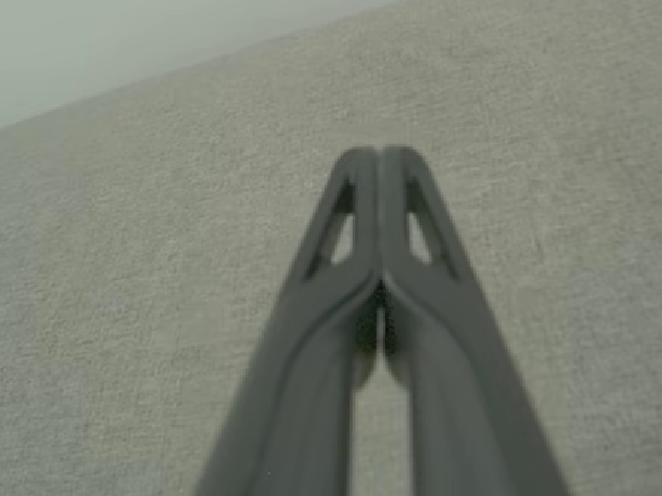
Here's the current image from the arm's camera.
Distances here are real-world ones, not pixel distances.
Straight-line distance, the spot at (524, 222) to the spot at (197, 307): 13.1 cm.
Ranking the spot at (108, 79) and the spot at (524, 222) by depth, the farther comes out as the spot at (108, 79).
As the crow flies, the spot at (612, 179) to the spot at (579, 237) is 2.9 cm.
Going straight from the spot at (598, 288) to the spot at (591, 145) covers 6.7 cm.
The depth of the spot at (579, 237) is 24.6 cm.
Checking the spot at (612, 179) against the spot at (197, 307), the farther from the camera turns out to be the spot at (197, 307).
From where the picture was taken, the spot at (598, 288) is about 23.1 cm away.
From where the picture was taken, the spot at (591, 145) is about 27.1 cm away.
